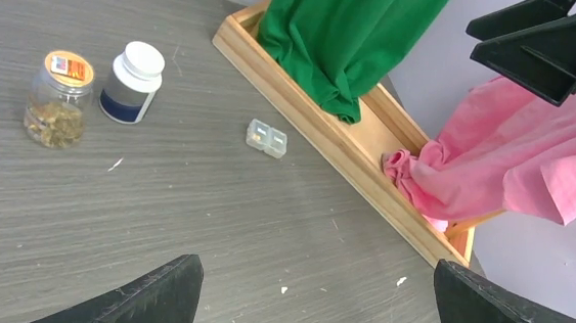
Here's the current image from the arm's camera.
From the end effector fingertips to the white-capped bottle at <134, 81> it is 36.1 cm.
